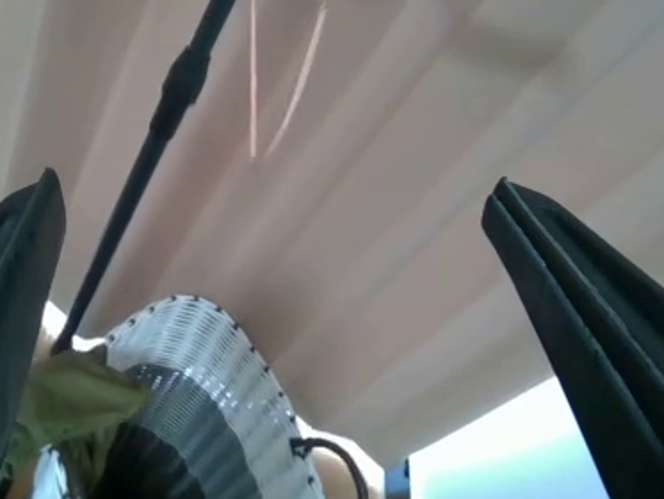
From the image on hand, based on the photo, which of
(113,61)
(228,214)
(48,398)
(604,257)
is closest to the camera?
(604,257)

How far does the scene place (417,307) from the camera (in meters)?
1.148

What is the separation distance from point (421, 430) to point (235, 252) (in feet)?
2.063

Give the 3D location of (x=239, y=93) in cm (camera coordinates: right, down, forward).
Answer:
(-12.7, -21.3, 77.3)

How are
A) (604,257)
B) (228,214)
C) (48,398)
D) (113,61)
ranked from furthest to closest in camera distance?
(228,214)
(113,61)
(48,398)
(604,257)

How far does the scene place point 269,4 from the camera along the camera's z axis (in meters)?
0.678

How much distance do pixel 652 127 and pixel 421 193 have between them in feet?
1.021

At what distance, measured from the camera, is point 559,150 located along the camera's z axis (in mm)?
863

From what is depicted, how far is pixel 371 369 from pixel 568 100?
693mm

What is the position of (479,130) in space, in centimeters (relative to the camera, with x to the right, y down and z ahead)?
(20.1, -16.5, 83.8)

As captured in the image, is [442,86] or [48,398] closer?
[48,398]

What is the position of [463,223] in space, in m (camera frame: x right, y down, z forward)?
(0.208, -0.043, 0.983)

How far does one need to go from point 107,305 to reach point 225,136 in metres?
0.502

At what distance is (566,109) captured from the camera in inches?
31.95

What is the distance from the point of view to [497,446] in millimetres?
1178

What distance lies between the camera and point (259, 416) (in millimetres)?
798

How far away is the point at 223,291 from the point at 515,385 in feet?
1.942

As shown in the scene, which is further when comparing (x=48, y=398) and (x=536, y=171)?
(x=536, y=171)

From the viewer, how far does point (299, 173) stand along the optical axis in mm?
892

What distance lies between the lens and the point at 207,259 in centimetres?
103.3

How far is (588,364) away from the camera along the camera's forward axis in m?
0.148

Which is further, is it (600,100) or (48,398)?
(600,100)

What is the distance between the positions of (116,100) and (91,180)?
0.563 ft
